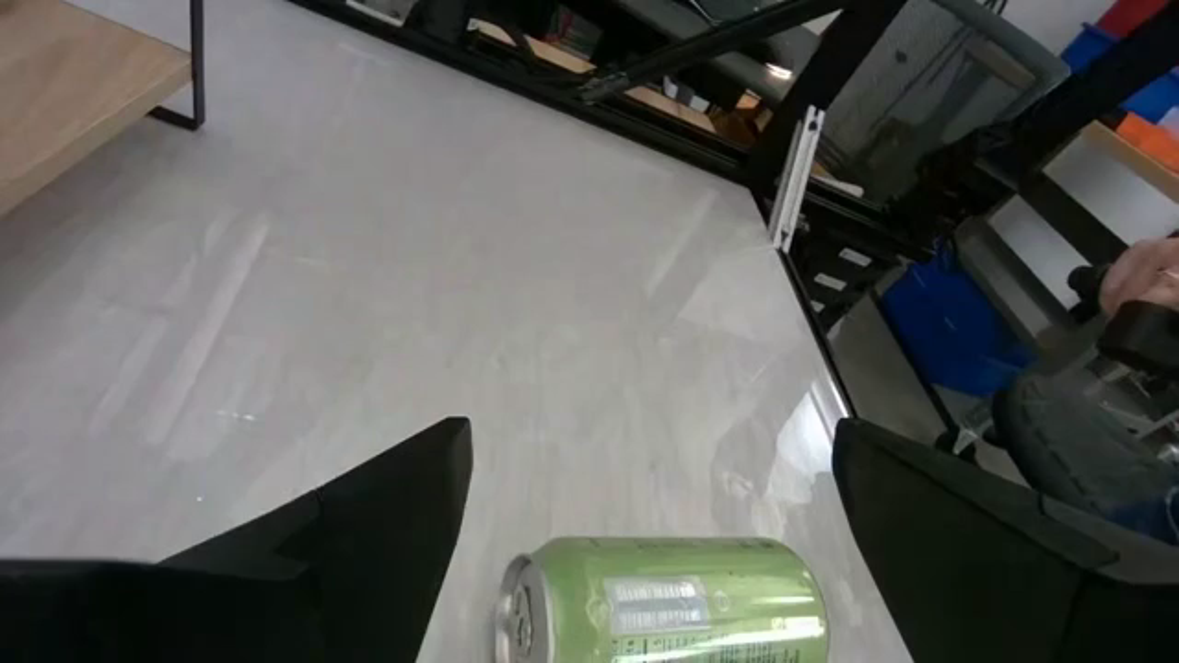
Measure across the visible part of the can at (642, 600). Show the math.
Real size ≈ 12.6 cm
Opposite edges: (498, 600), (822, 600)
Size in pixels = 822 - 498 = 324 px
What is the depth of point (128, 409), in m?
0.23
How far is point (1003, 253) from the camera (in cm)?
256.1
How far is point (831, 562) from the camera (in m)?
0.34
